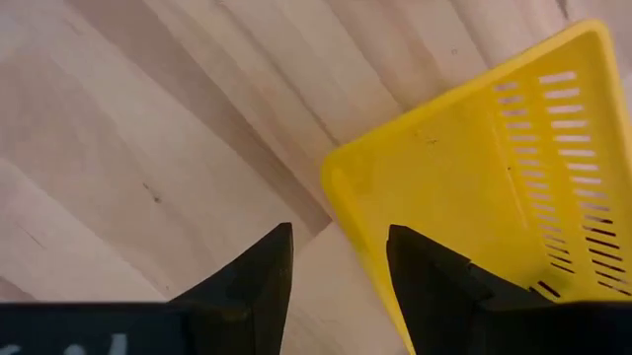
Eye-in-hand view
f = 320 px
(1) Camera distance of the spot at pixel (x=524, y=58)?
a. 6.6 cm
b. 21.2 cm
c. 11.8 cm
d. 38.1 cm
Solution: c.
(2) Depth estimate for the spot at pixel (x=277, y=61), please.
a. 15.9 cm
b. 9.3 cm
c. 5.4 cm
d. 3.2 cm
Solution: a.
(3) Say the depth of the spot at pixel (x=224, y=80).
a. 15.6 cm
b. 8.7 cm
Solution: a.
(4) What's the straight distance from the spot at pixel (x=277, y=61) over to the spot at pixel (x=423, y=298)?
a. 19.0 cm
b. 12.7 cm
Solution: b.
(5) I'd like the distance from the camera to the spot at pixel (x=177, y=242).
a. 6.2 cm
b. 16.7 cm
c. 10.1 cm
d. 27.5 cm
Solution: b.
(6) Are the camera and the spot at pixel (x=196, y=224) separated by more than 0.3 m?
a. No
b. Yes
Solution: a.
